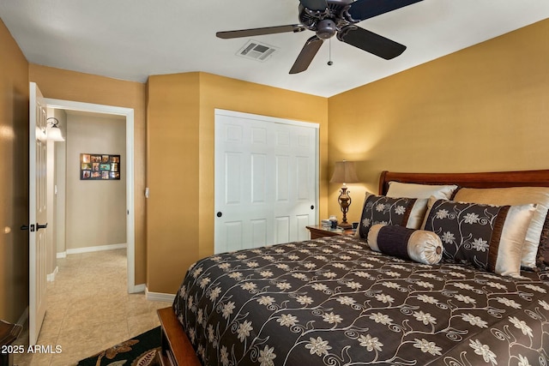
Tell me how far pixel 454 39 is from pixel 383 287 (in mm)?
2204

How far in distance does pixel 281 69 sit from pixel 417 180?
182cm

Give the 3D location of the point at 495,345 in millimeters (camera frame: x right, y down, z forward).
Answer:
(743, 549, 967)

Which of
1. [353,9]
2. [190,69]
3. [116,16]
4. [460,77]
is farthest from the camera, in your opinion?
[190,69]

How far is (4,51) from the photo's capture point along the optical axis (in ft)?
7.11

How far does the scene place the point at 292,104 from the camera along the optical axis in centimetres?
385

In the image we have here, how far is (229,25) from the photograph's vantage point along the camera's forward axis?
219 centimetres

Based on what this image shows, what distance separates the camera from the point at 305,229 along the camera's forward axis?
3977 mm

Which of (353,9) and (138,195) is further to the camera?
(138,195)

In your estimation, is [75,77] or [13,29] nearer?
[13,29]

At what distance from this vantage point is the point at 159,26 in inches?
86.6

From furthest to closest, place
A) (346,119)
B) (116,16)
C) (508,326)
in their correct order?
(346,119), (116,16), (508,326)

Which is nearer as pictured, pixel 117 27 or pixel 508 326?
pixel 508 326

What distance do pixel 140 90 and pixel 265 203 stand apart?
202 centimetres

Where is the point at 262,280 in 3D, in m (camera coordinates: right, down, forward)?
(-0.06, 0.50, 1.46)

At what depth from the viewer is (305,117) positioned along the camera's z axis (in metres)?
3.96

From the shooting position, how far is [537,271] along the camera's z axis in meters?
1.68

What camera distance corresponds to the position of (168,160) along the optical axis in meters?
3.21

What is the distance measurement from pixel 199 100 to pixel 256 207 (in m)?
1.42

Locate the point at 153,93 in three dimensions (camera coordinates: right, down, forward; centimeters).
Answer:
(-134, -100, 320)

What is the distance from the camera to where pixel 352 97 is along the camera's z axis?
12.2 feet

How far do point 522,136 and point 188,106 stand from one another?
121 inches

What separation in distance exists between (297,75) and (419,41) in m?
1.24
